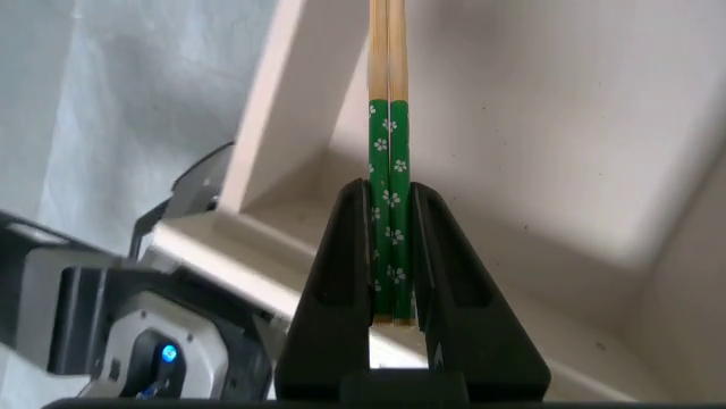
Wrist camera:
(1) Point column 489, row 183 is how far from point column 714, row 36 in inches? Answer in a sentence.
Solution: My estimate is 8.3 in.
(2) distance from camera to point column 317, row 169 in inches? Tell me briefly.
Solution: Maybe 15.0 in.
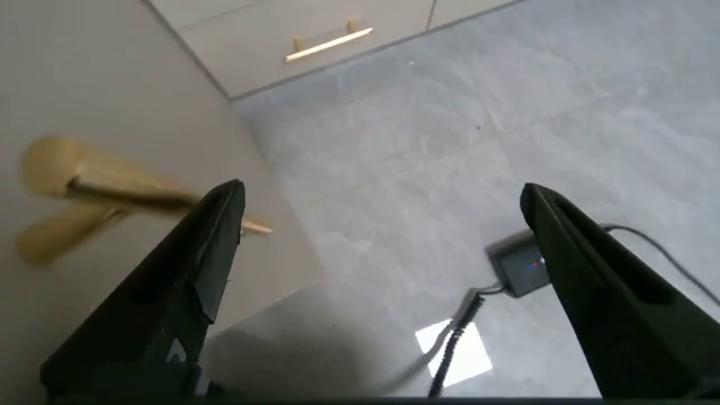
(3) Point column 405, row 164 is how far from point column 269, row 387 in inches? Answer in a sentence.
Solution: My estimate is 21.3 in.
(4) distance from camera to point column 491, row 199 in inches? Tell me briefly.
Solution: Maybe 31.5 in.
